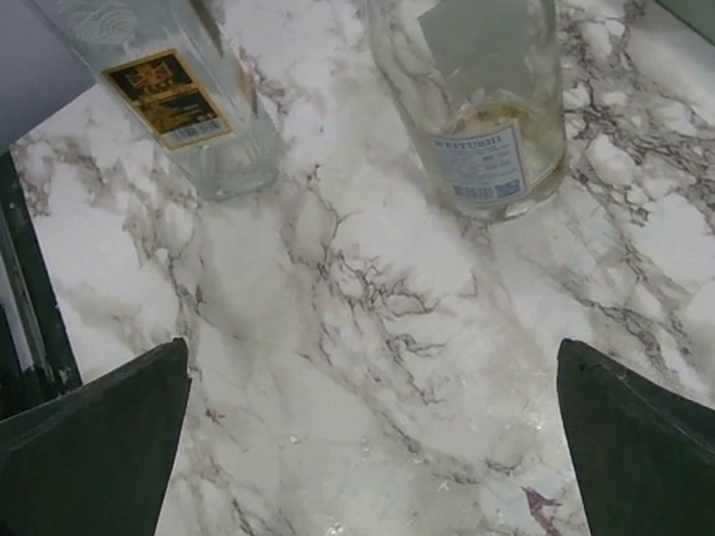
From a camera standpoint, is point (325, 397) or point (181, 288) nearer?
point (325, 397)

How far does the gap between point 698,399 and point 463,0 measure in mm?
220

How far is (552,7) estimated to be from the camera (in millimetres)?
280

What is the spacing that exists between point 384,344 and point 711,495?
11.87 inches

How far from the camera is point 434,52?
273 millimetres

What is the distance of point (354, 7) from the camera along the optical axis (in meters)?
0.518

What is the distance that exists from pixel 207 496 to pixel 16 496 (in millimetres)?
306

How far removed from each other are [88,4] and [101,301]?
222mm

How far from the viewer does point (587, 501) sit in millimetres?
123

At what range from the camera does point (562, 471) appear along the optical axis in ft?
1.009

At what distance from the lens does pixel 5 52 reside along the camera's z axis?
1.884 ft

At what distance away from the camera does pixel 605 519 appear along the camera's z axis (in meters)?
0.112

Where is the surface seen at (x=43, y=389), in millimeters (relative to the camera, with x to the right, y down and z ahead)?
(-220, 85, 450)

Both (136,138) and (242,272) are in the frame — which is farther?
(136,138)

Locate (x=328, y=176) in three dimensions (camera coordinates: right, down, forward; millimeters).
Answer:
(-20, -64, 447)

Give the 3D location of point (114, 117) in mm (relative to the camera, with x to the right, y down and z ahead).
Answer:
(-213, -132, 563)

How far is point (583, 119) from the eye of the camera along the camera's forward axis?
39.4 cm

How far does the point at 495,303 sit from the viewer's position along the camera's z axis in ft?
1.181

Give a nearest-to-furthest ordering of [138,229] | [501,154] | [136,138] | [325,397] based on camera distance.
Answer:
1. [501,154]
2. [325,397]
3. [138,229]
4. [136,138]

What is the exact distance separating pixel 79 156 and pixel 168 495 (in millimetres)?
318

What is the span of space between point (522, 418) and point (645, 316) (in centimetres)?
8.6

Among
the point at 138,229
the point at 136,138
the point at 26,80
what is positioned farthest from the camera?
the point at 26,80

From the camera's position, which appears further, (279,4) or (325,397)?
(279,4)
